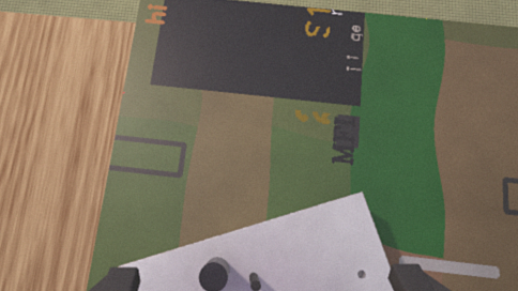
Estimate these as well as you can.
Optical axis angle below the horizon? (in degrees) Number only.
77
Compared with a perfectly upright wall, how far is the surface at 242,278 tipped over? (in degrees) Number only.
90
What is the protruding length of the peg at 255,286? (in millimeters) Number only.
28
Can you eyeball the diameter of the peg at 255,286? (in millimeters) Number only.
5
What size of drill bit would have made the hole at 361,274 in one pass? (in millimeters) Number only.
4
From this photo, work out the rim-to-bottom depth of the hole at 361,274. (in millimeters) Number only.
6
